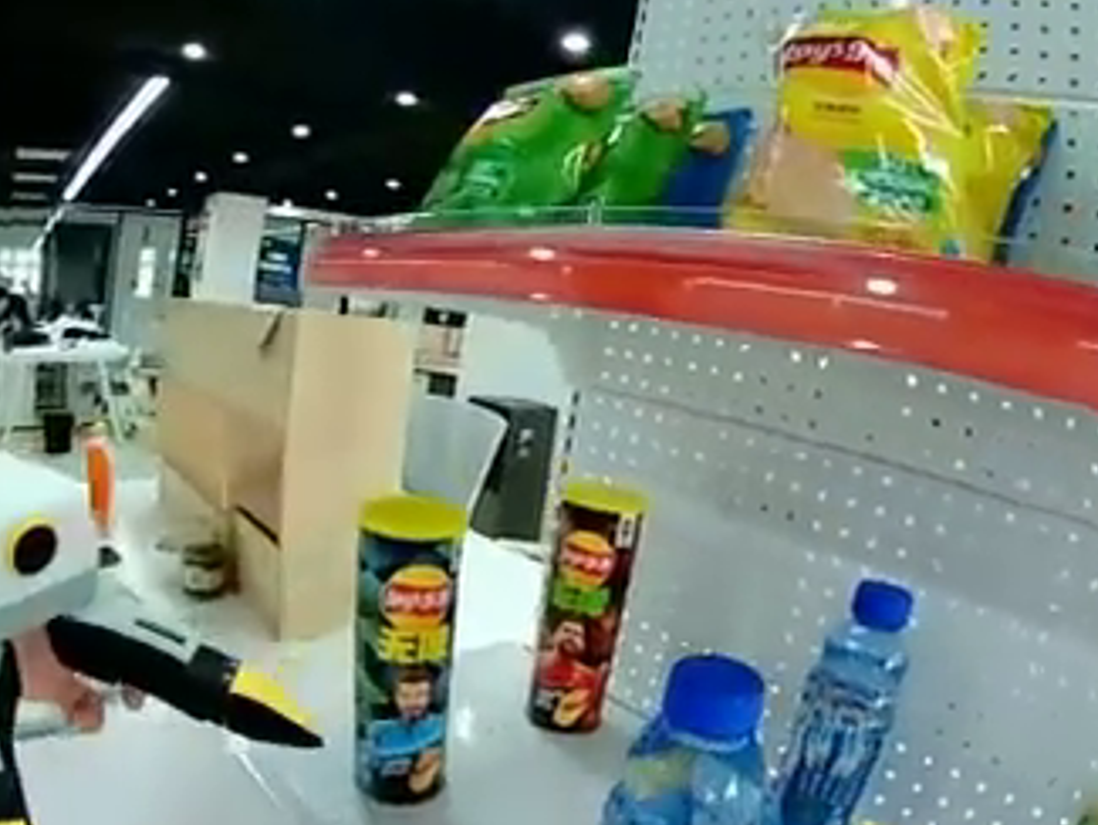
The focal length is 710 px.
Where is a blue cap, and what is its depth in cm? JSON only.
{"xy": [714, 694], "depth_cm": 26.8}
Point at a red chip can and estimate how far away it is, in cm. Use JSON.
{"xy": [603, 512], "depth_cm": 54.1}
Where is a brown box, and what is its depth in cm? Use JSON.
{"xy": [278, 400], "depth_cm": 91.8}
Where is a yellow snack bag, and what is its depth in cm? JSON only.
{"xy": [866, 153], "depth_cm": 26.7}
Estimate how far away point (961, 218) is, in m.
0.29
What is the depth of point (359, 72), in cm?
335.5
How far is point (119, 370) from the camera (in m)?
4.77
